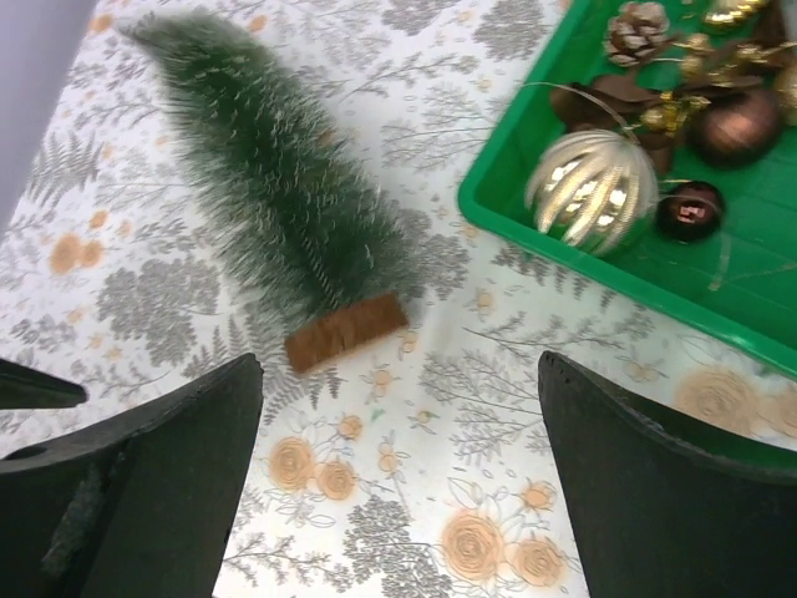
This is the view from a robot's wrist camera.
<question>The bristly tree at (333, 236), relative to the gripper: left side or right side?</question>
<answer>I'd say left.</answer>
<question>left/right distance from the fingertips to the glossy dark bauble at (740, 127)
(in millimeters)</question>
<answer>192 millimeters right.</answer>
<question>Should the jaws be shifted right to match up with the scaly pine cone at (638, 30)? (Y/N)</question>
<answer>Y</answer>
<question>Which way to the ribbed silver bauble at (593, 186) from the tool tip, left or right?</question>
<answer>Right!</answer>
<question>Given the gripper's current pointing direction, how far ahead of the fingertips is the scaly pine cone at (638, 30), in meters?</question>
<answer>About 0.256 meters.</answer>
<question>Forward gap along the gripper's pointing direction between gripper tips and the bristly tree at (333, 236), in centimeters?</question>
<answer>Roughly 19.3 centimeters ahead of the tips.</answer>
